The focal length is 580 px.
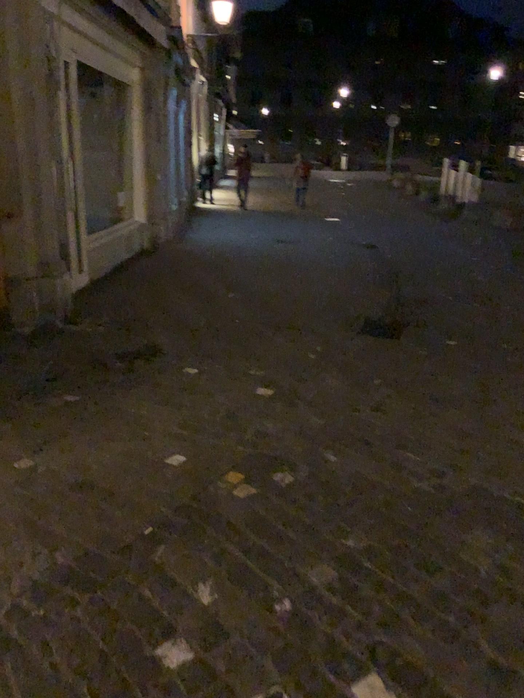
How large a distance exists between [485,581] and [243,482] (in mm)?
1022

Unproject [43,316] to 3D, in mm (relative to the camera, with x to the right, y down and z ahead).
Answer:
(-1807, -208, 4816)

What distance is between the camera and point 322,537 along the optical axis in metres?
2.13

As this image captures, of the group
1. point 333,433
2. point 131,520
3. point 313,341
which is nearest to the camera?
point 131,520

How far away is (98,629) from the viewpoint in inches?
64.9

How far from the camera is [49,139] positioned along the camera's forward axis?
4.84m

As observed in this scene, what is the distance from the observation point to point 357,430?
3078 mm

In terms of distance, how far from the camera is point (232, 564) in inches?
77.0

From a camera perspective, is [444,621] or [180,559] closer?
[444,621]

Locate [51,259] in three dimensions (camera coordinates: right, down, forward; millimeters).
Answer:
(-1764, -695, 4887)

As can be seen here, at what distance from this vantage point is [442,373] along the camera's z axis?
4.04 meters

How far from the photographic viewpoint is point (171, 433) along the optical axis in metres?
2.97

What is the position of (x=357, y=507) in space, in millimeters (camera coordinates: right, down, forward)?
(389, 669, 2334)

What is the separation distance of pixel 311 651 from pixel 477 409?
86.0 inches

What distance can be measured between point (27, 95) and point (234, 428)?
3.18 m

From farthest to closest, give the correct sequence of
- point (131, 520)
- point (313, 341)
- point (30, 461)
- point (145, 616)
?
1. point (313, 341)
2. point (30, 461)
3. point (131, 520)
4. point (145, 616)

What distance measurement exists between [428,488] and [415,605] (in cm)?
77

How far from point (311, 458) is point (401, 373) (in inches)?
59.5

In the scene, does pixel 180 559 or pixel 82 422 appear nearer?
pixel 180 559

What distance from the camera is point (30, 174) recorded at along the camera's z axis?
4531 millimetres

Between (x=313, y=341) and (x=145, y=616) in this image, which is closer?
(x=145, y=616)

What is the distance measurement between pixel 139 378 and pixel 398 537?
6.89ft

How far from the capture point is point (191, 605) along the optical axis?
69.2 inches
